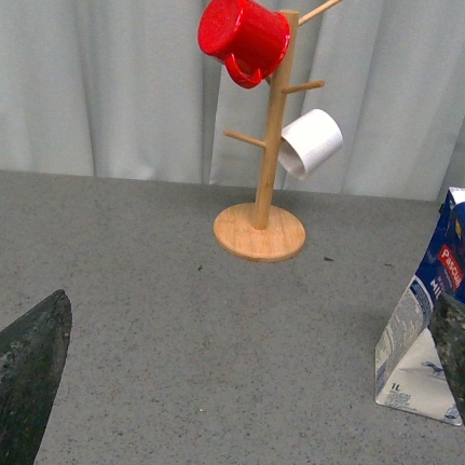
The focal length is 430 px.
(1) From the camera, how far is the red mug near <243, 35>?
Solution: 41.0 cm
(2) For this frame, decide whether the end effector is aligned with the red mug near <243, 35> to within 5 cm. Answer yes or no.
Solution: yes
